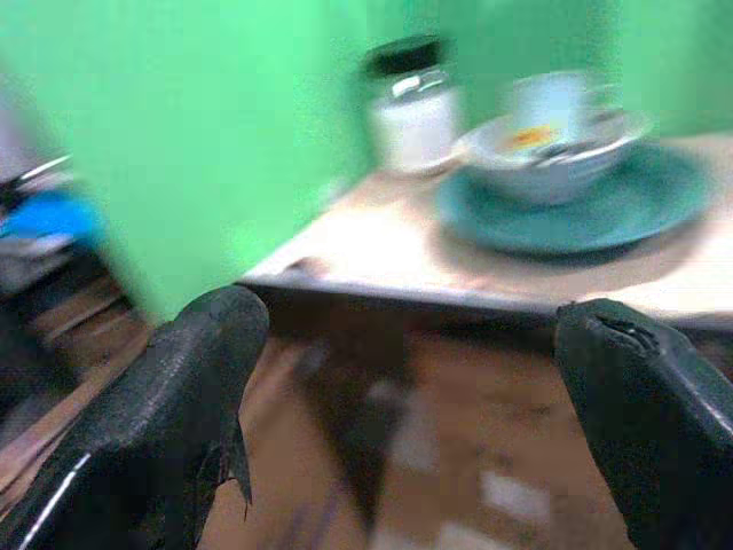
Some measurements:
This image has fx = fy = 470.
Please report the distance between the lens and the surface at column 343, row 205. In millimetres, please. 577 mm
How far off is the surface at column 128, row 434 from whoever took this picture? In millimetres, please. 57 mm
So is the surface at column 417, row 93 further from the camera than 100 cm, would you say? No
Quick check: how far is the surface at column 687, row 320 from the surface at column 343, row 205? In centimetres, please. 38.3 cm
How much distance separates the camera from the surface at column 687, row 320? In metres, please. 0.298 m
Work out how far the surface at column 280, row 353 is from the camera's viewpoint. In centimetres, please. 59.0 cm
